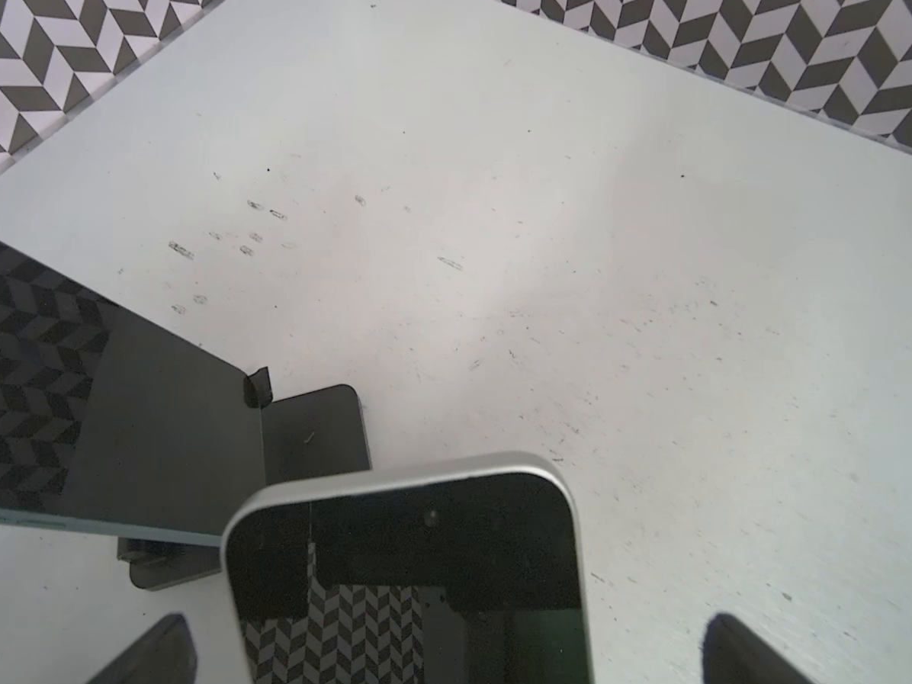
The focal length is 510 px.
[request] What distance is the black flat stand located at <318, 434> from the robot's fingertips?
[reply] 17.1 centimeters
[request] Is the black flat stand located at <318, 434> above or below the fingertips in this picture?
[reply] above
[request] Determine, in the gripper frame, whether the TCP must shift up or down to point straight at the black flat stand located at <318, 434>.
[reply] down
